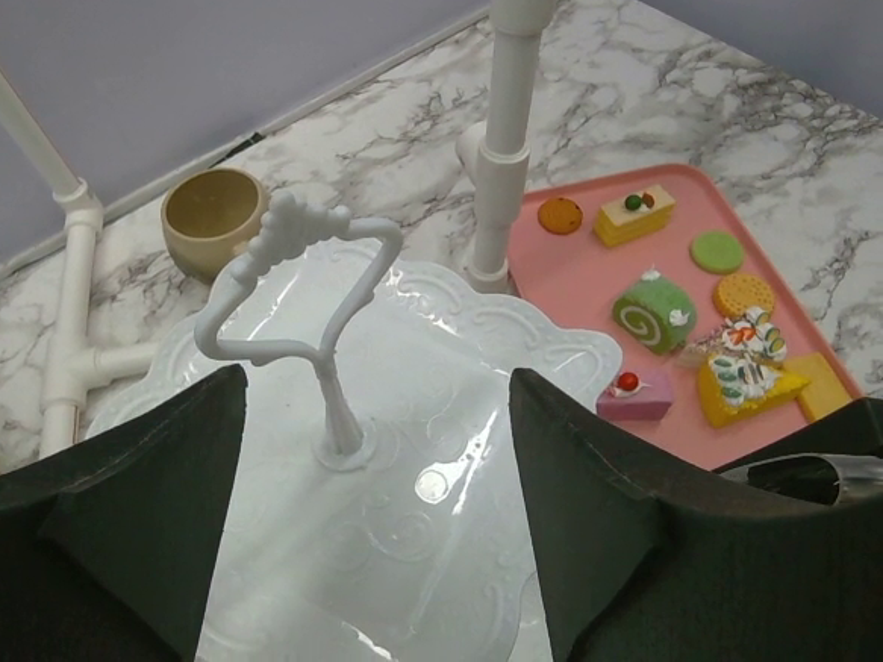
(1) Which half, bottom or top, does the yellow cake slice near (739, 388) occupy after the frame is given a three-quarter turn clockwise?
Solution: Top
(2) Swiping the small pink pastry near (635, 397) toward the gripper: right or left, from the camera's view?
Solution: Left
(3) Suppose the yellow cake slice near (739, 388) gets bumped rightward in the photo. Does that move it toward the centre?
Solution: No
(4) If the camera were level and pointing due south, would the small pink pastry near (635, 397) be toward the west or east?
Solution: West
